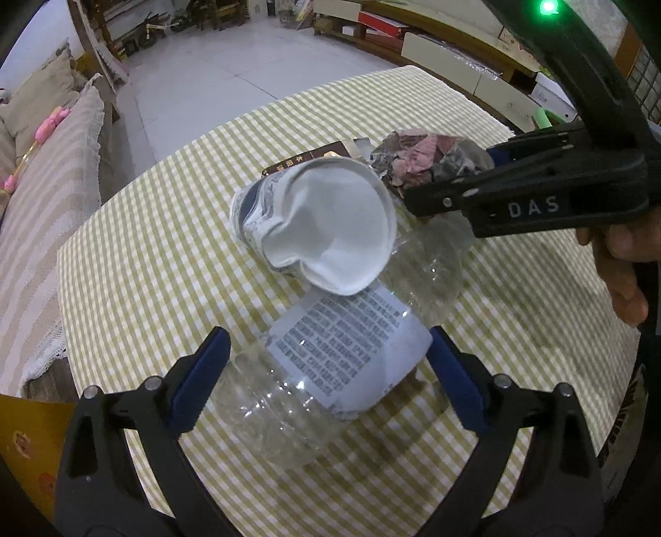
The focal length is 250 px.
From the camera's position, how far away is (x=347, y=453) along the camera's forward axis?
110mm

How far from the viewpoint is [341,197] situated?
3.35 inches

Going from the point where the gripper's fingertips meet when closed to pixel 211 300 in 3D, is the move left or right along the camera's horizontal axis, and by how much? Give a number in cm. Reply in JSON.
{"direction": "left", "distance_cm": 7.2}

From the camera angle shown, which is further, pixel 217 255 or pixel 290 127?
pixel 290 127

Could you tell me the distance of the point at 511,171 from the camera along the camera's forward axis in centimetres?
8.2

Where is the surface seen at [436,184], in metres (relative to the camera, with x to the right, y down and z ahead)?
(0.056, -0.040, 0.121)

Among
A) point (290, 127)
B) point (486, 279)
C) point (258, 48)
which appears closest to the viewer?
point (486, 279)

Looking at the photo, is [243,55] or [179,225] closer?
[179,225]

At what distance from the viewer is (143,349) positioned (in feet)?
0.42

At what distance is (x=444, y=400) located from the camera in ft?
0.40

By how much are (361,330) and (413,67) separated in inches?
14.93

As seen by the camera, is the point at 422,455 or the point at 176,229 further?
the point at 176,229

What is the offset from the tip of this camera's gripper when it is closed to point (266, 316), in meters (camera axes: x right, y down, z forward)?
(-0.036, -0.002, 0.011)

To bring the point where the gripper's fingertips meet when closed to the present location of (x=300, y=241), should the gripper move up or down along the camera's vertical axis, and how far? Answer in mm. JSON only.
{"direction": "up", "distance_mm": 41}

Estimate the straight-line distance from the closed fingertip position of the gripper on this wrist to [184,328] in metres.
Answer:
0.09

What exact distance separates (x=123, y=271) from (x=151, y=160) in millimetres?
975

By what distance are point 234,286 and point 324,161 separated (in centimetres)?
10.0

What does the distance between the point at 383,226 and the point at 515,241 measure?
152 mm

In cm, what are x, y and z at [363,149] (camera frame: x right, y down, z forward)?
(2.5, -8.0, 17.1)

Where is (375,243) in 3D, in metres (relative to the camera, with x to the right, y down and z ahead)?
(0.016, -0.006, 0.090)

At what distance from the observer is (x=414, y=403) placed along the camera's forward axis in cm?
12.1

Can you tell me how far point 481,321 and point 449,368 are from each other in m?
0.07

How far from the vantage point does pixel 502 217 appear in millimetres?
76

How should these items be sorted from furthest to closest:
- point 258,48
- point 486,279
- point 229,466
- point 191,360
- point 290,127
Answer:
point 258,48
point 290,127
point 486,279
point 229,466
point 191,360

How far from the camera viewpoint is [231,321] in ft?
0.46

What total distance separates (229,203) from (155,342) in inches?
4.38

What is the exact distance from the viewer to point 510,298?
147mm
